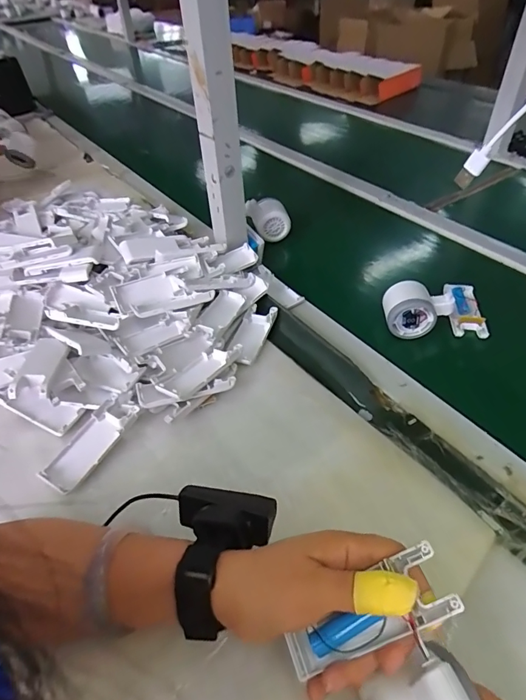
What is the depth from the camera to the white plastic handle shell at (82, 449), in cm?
42.7
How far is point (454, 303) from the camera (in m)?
0.518
